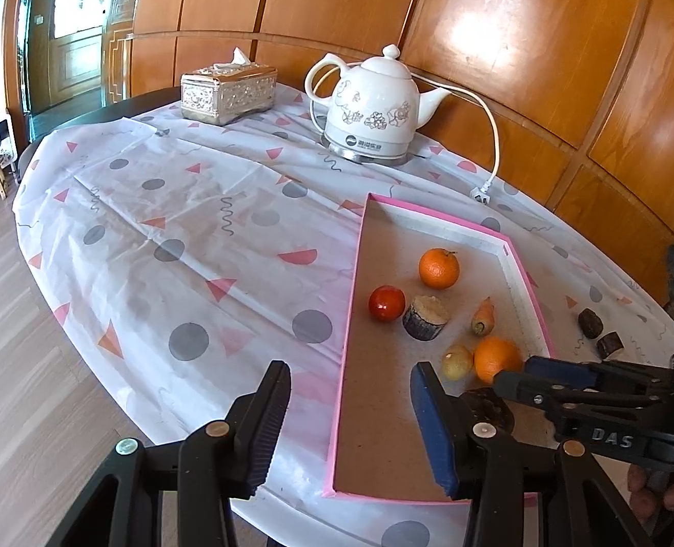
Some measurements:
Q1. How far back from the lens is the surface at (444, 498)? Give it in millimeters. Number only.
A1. 156

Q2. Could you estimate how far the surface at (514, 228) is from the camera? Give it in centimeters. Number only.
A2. 39.3

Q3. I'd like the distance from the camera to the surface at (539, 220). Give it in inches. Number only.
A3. 18.7

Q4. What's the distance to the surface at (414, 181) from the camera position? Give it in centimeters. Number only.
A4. 43.7

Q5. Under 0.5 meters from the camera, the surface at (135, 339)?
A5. Yep.

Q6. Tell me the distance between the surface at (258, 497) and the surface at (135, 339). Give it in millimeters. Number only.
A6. 146

